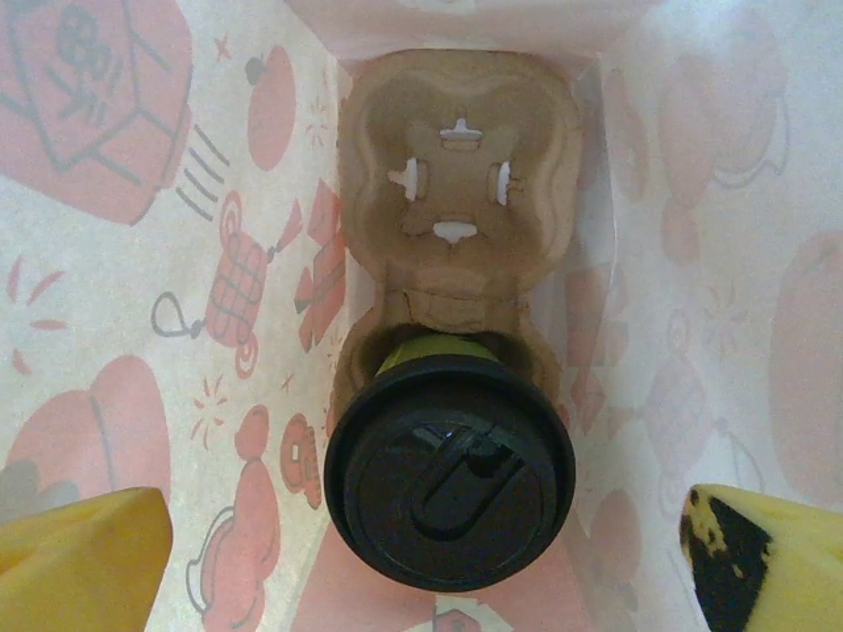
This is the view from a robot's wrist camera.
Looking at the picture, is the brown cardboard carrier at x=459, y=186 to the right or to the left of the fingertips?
Right.

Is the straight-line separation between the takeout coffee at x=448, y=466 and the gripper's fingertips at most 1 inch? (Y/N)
N.

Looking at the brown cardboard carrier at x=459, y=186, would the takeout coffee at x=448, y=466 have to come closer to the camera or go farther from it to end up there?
Farther.

